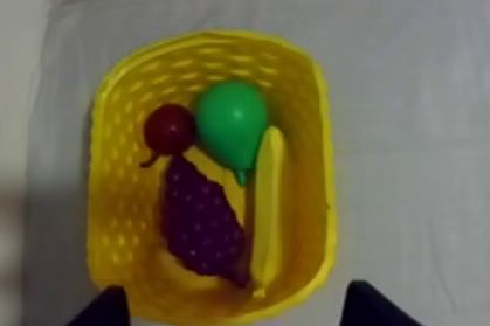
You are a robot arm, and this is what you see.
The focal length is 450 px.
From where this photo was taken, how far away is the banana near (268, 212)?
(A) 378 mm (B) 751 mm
A
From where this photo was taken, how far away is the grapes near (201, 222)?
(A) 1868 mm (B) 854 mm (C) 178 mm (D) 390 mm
D
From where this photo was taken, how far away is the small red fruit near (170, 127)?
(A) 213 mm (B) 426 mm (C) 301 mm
B
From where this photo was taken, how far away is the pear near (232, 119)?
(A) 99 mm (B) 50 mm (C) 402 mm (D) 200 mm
C
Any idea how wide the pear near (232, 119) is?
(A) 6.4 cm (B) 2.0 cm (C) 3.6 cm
A
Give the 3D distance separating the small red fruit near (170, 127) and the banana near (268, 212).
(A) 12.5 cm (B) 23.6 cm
A
